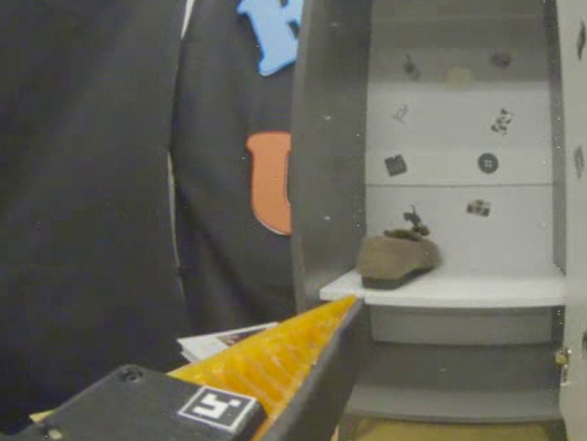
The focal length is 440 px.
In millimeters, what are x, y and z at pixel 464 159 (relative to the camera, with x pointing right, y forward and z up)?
(306, 742, 125)

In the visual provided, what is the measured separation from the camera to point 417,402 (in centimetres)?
62.6

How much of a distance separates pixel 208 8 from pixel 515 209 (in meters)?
1.19

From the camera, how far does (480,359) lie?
0.73 metres

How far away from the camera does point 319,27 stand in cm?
59.5

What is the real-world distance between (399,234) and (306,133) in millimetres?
235

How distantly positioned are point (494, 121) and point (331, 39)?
343mm

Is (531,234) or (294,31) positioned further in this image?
(294,31)

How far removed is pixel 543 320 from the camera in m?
0.71

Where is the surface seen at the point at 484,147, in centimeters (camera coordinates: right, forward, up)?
(33.9, 72.4, 14.9)

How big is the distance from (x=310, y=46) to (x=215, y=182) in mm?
753

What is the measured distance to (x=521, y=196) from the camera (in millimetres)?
699

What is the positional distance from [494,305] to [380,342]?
15.28 inches

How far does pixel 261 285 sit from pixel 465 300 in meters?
0.75

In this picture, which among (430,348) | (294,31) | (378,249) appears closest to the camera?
(378,249)

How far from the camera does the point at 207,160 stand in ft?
4.21

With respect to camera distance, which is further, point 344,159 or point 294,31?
point 294,31

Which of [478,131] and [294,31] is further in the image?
[294,31]

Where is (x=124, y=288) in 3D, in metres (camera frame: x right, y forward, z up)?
(-0.503, 1.194, -0.234)

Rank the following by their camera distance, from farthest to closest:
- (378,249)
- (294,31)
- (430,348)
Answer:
(294,31) > (430,348) > (378,249)

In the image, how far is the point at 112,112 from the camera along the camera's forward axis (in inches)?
45.71

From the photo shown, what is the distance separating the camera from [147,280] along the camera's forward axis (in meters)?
1.25

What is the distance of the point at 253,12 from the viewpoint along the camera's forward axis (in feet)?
4.10
